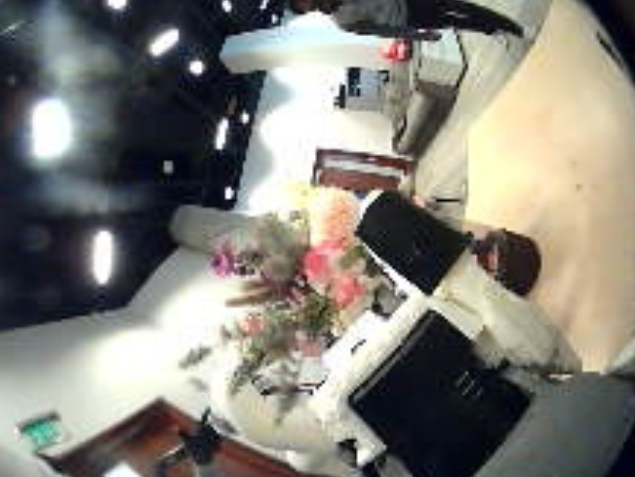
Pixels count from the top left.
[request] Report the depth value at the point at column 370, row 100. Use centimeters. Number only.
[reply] 392.9
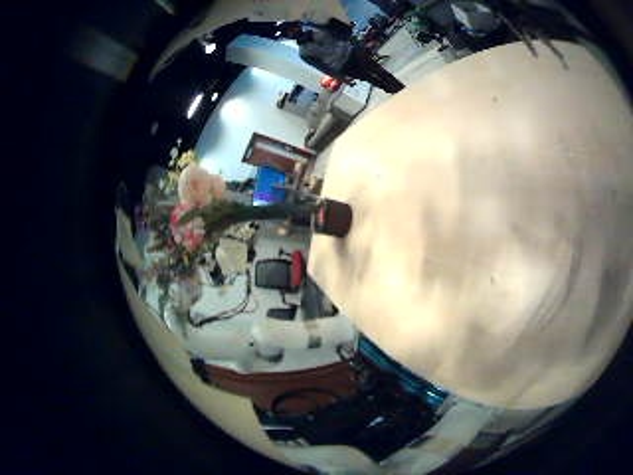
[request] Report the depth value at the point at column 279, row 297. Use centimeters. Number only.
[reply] 159.5
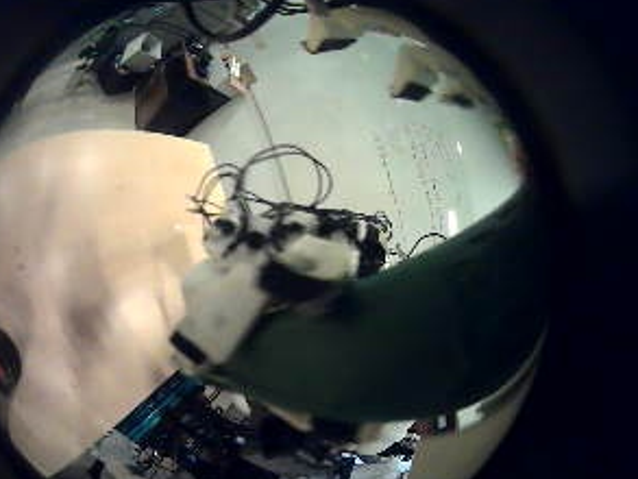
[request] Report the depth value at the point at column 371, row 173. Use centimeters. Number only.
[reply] 99.4
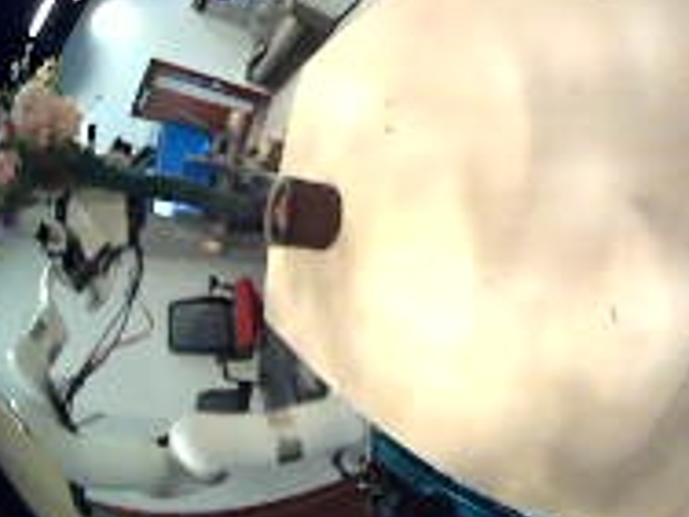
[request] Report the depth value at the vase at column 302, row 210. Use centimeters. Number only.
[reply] 42.0
